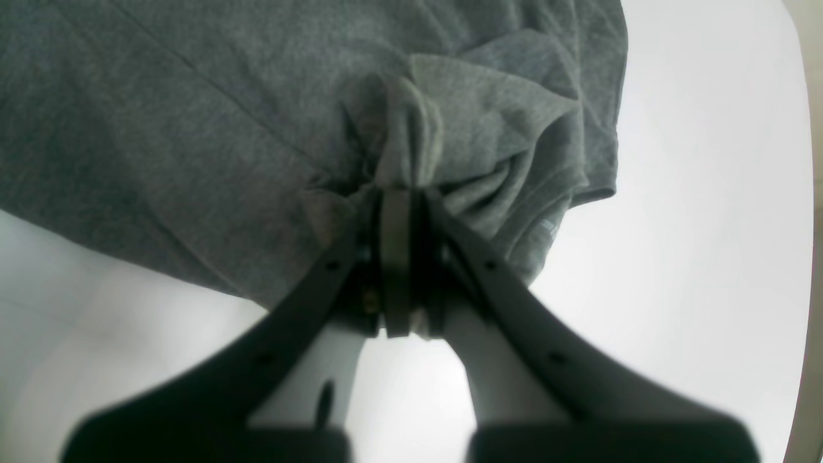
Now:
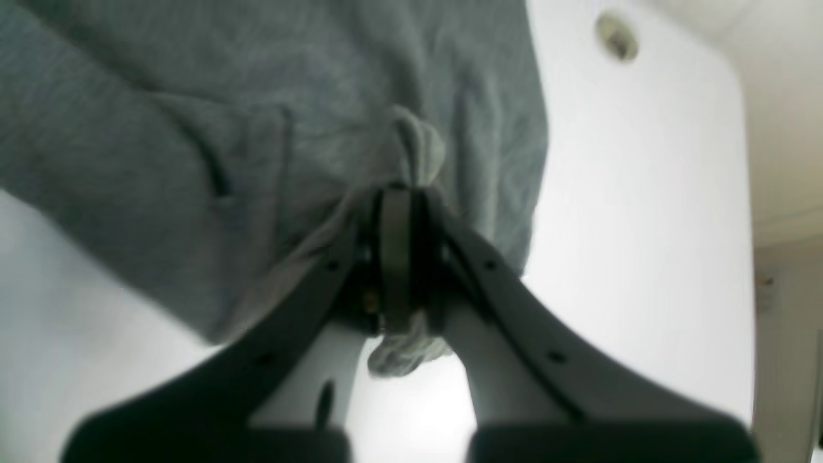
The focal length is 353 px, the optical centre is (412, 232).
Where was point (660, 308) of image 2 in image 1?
[726, 251]
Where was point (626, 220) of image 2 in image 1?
[698, 151]
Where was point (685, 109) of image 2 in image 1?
[773, 28]
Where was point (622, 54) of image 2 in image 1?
out of view
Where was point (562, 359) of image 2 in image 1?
on the gripper
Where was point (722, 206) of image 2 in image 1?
[803, 143]
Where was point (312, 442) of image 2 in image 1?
on the gripper
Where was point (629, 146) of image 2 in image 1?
[707, 66]
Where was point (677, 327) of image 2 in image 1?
[743, 272]
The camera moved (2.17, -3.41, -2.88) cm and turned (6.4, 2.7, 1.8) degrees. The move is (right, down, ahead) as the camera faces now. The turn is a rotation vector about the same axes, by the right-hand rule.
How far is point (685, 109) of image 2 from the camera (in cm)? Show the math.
In image 1: (773, 28)
Lens distortion: too large to triangulate
Depth ≈ 45.1 cm
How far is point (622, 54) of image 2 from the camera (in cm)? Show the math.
In image 1: out of view, so can't triangulate
Depth ≈ 43.2 cm
